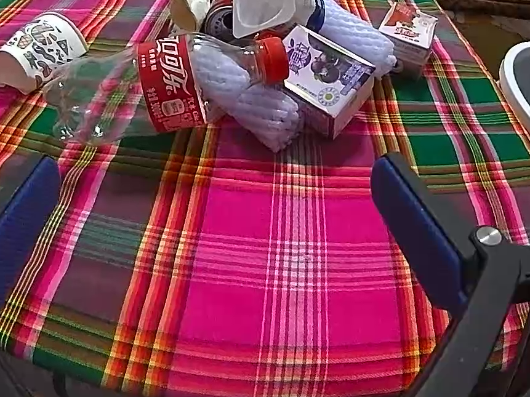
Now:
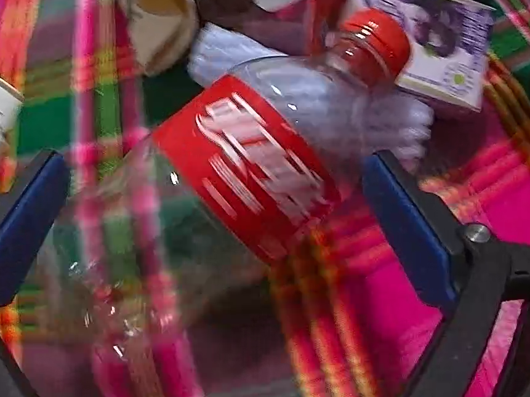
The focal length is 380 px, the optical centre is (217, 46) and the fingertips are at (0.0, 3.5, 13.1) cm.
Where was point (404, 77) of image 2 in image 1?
[292, 84]
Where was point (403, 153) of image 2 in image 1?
[269, 124]
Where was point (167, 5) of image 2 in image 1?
[190, 25]
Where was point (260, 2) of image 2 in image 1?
[233, 31]
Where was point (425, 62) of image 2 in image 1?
[311, 81]
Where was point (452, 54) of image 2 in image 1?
[332, 82]
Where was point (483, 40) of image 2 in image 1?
[356, 80]
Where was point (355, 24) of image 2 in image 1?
[260, 42]
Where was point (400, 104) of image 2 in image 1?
[277, 95]
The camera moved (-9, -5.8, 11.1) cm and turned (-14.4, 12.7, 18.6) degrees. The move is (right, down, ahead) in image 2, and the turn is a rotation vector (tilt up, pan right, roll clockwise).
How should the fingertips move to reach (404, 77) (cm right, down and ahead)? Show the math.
In image 1: (292, 84)
Lens distortion: too large to triangulate
Depth: about 14.4 cm
Right of the camera: about 7.8 cm
Down from the camera: about 1.3 cm
Offset = (right, down, depth) - fingertips = (7.8, 1.3, 14.4) - (0.0, 3.5, 13.1) = (7.8, -2.2, 1.3) cm
Would the fingertips close on that exact spot? no
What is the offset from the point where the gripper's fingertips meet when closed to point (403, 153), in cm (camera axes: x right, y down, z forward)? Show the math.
In image 1: (269, 124)
Lens distortion: too large to triangulate
Depth: about 13.5 cm
Right of the camera: about 7.4 cm
Down from the camera: about 4.3 cm
Offset = (right, down, depth) - fingertips = (7.4, 4.3, 13.5) - (0.0, 3.5, 13.1) = (7.4, 0.8, 0.4) cm
Would the fingertips close on that exact spot? no
